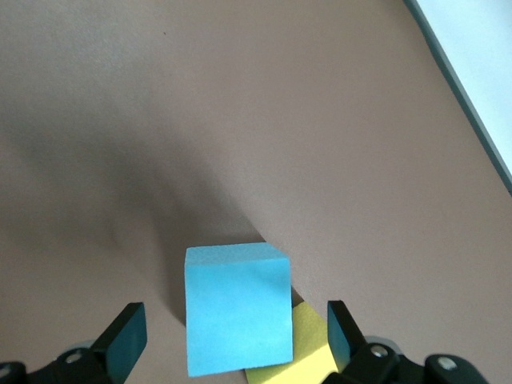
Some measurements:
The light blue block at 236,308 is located 6 mm from the end effector's fingertips.
